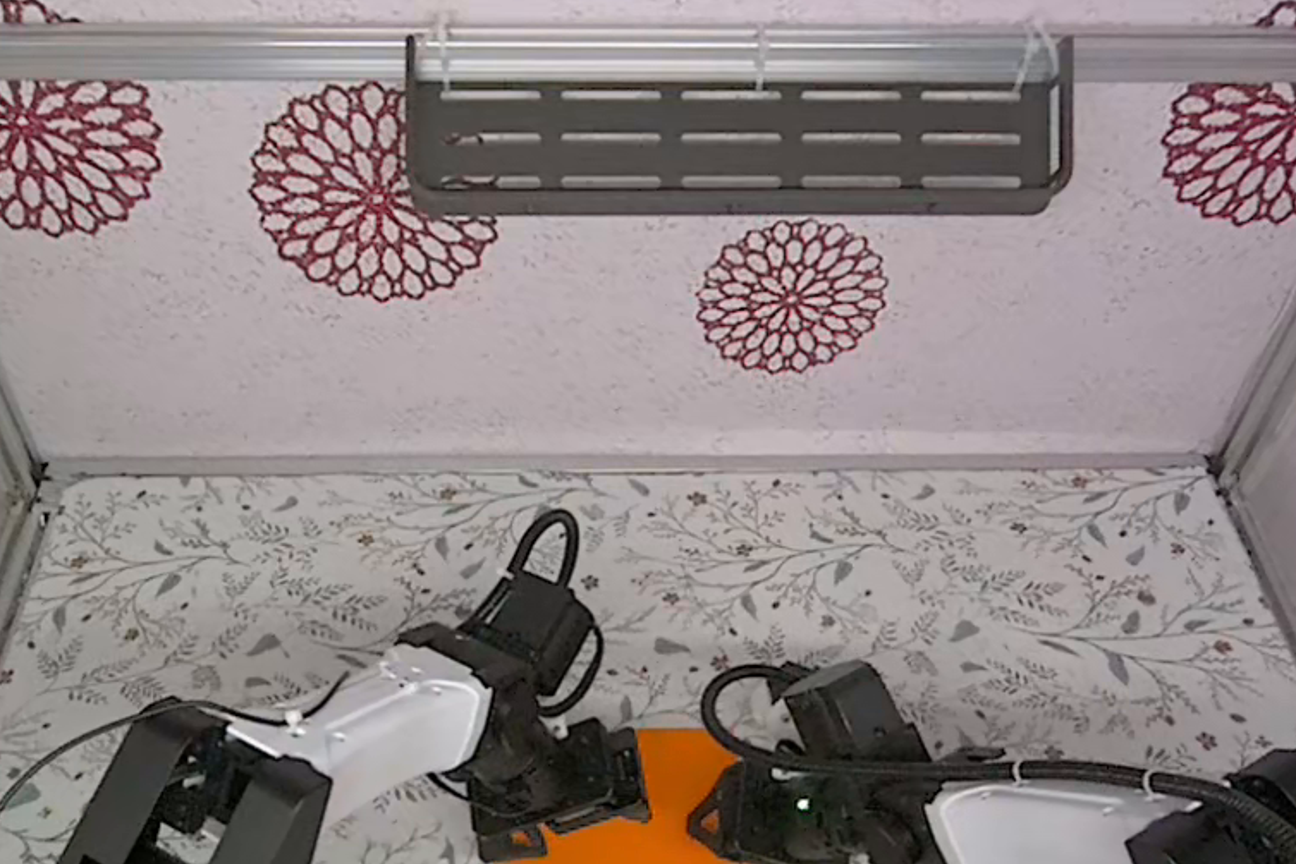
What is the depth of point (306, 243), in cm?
109.8
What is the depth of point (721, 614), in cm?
113.3
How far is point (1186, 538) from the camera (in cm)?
118.6
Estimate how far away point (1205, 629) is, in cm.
111.8
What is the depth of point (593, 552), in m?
1.178
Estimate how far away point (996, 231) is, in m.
1.101
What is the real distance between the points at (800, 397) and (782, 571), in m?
0.189
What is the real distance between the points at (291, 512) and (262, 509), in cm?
2.9
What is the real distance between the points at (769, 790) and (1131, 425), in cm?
63.7
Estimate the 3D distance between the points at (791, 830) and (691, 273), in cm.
52.0
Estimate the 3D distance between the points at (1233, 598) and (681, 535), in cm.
49.3
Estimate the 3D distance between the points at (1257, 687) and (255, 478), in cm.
91.9
